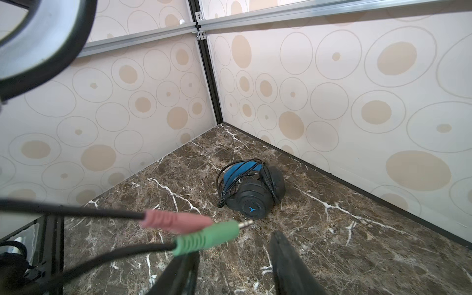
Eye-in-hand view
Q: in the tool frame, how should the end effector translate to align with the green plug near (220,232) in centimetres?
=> left: 0.7 cm, up: 1.4 cm
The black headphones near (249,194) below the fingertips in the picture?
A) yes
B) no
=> B)
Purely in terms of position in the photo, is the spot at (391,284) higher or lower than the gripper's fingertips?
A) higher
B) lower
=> B)
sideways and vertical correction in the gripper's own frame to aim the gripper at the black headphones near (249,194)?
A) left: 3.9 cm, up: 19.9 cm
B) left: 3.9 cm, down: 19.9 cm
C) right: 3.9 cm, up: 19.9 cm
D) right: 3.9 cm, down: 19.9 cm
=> D)
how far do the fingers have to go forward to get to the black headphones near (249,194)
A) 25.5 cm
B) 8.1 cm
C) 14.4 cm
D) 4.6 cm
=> A)
